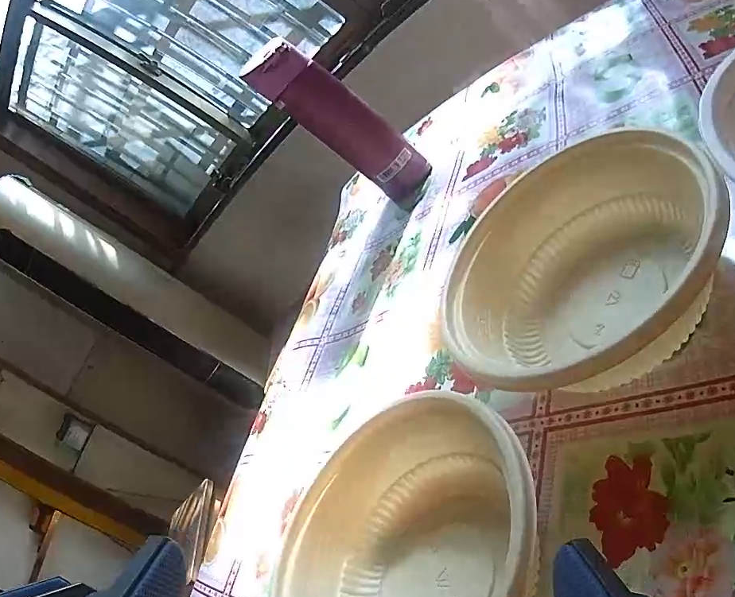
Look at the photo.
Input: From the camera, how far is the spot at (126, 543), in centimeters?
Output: 168.6 centimeters.
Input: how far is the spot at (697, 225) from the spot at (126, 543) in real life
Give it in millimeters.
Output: 2163 millimeters.
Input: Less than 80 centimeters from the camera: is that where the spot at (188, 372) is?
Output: No.
